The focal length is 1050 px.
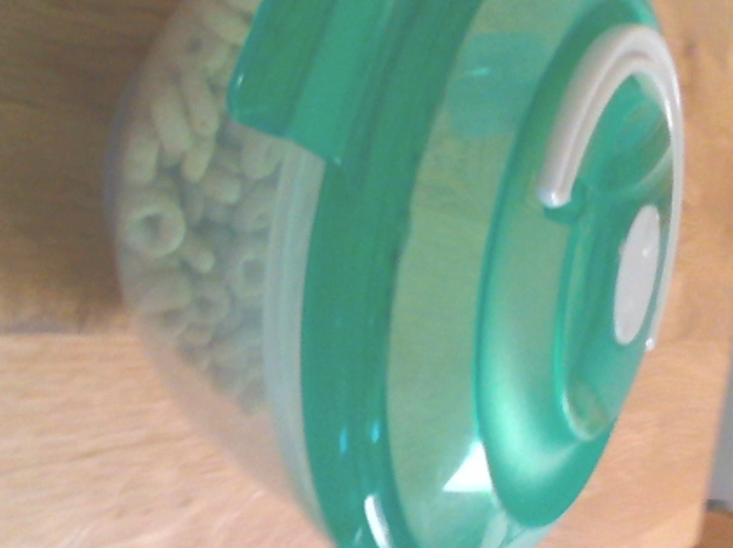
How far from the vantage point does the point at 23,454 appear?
26.8 cm

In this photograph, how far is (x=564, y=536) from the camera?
66.0 cm

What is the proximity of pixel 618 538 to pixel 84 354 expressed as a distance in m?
0.580

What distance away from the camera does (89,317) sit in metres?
0.277

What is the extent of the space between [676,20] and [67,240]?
1.671 feet

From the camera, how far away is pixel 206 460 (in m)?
0.334

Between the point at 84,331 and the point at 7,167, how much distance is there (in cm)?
5.2

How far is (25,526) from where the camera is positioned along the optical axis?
27.4 cm

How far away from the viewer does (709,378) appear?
37.24 inches

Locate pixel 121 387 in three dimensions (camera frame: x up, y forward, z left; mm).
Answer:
(-31, 293, 67)

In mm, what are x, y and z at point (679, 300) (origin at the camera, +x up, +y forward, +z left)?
(-20, 802, -237)

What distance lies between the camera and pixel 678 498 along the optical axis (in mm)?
916

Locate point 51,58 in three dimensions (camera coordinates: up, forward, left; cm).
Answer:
(5.1, 24.7, 7.4)

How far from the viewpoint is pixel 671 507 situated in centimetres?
89.5

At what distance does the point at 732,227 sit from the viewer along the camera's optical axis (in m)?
0.923

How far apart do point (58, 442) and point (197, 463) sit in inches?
2.44

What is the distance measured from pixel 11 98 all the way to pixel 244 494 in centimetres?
16.8

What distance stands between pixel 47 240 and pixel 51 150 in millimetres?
22
